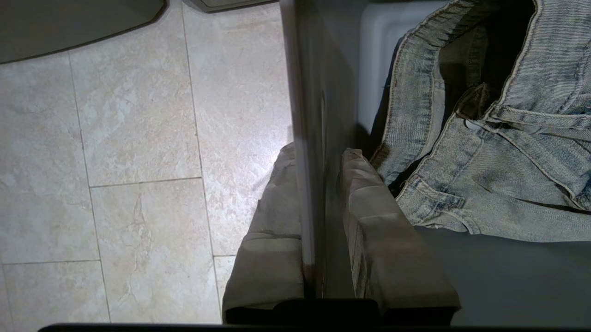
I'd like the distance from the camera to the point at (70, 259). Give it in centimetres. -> roughly 86.7 centimetres
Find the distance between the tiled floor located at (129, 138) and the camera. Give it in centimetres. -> roughly 79.3 centimetres
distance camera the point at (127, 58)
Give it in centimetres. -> roughly 77.0 centimetres
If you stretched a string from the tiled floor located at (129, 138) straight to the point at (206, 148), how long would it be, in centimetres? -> roughly 22.2 centimetres
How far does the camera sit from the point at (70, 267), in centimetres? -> roughly 86.9 centimetres
